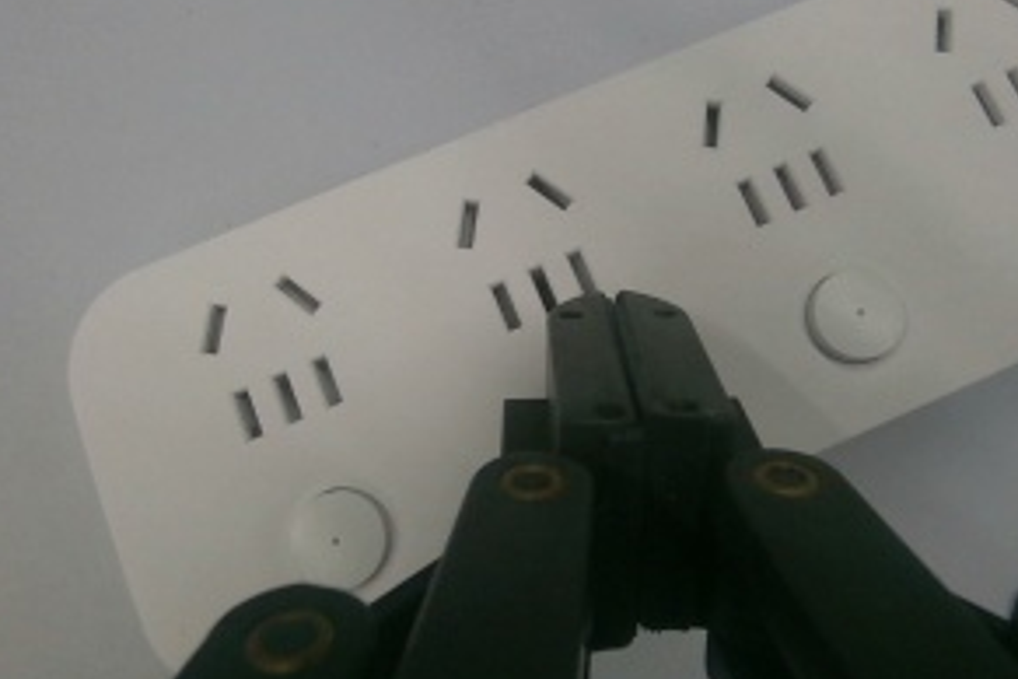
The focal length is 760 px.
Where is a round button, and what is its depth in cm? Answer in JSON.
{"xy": [855, 306], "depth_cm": 11.6}
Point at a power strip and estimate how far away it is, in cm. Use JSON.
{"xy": [928, 173], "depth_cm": 12.0}
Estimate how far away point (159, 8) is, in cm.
16.2
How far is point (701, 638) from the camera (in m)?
0.14
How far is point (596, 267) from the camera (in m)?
0.12
